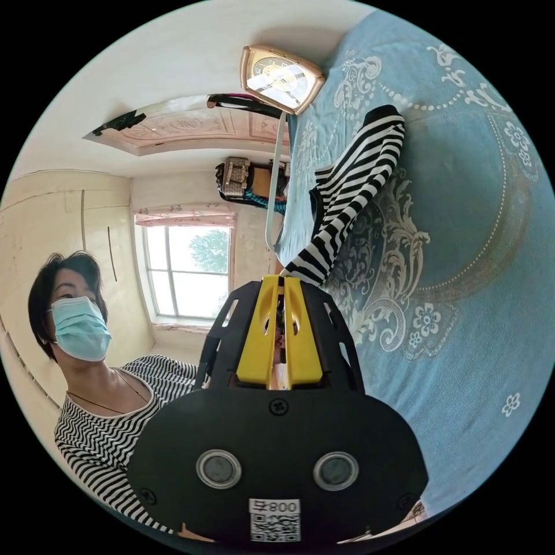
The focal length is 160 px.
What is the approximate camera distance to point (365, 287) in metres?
0.301

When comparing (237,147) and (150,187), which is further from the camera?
(150,187)

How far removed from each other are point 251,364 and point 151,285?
5003 mm

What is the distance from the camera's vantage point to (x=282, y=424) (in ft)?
0.131

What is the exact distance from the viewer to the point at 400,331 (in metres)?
0.209

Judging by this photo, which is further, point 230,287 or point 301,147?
point 230,287

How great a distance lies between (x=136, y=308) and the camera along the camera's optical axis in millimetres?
3268

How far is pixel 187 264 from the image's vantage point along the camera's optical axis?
3.554 metres

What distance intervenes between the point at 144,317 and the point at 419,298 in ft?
17.489

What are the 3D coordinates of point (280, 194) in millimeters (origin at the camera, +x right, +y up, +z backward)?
(-24, 1376, -2323)

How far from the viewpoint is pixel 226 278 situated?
12.611ft

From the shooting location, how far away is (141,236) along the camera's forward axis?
3.037 m

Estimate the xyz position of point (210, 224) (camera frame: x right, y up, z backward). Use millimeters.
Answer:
(-1429, 1179, -2990)

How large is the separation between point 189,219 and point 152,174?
1.356 metres

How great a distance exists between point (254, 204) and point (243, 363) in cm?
296.2

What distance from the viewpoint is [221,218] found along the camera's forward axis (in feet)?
9.867

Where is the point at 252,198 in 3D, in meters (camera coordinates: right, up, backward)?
(-0.455, 1.348, -2.362)

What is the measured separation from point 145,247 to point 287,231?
4179 millimetres

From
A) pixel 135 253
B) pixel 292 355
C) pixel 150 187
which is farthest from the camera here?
pixel 135 253

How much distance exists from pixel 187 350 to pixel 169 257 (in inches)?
103.58

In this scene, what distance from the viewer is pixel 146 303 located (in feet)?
11.587

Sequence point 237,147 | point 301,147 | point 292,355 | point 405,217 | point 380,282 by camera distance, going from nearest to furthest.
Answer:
point 292,355
point 405,217
point 380,282
point 301,147
point 237,147

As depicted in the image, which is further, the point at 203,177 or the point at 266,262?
the point at 266,262
